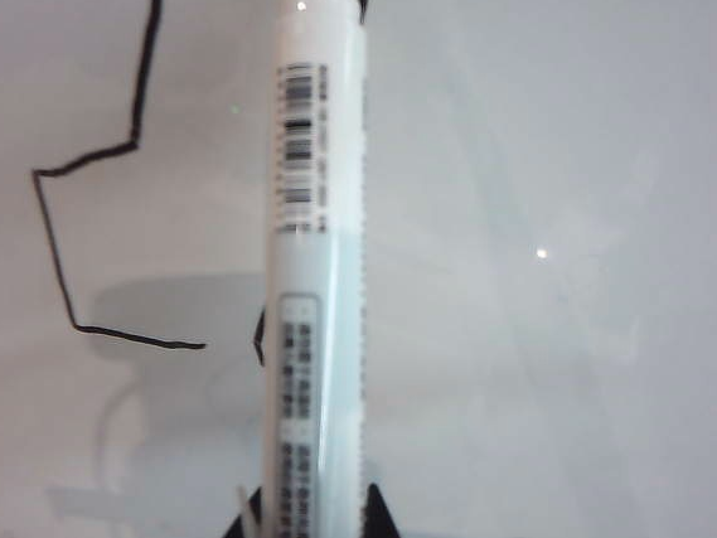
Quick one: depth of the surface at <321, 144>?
3.0 inches
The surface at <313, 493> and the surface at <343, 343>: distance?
0.8 inches
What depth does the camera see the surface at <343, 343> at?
3.1 inches
